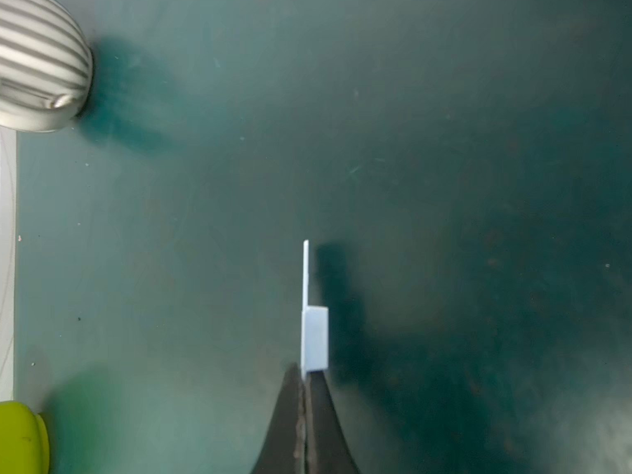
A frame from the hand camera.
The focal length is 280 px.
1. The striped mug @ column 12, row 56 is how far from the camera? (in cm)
Roughly 16.8 centimeters.
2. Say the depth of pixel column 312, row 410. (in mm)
It's about 75 millimeters away.
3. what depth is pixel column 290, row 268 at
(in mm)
Roughly 111 millimeters.
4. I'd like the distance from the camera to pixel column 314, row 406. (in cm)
It's roughly 7.6 centimeters from the lens.
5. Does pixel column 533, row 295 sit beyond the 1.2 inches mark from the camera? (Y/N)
Y
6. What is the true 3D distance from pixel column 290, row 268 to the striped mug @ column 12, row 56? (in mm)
It's about 233 millimeters.
